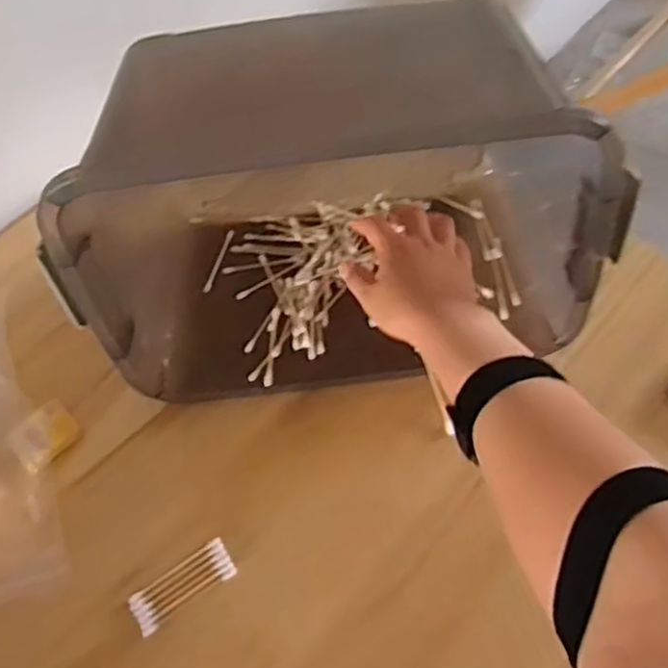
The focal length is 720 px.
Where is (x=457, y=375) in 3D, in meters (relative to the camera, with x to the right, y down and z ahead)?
(0.076, 0.023, 0.443)

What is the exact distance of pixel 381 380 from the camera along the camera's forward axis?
591mm

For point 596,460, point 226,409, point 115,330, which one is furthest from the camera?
point 226,409

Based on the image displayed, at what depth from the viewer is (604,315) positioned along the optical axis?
60.5 cm

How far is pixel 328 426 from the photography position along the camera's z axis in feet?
1.929

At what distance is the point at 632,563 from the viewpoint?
1.000 ft

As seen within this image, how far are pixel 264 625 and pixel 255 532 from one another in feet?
0.197

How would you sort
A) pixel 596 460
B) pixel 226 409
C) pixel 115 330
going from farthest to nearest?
pixel 226 409 > pixel 115 330 > pixel 596 460

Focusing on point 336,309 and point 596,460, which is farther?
point 336,309

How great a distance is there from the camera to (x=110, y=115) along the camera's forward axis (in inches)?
19.20

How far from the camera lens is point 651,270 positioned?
2.018 feet

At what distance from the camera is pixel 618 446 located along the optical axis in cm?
35.9

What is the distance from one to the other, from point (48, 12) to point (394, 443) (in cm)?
57.5

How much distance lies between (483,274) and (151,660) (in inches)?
15.17

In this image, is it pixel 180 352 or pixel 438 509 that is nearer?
pixel 438 509

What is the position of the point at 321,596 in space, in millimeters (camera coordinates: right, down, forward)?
(-8, 179, 545)

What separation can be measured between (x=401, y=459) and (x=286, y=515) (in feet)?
0.313

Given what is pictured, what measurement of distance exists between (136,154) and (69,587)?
0.310m

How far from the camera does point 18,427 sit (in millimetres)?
603

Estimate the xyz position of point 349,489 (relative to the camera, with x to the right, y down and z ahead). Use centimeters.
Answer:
(1.3, 11.2, 57.0)

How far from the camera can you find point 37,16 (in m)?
0.727
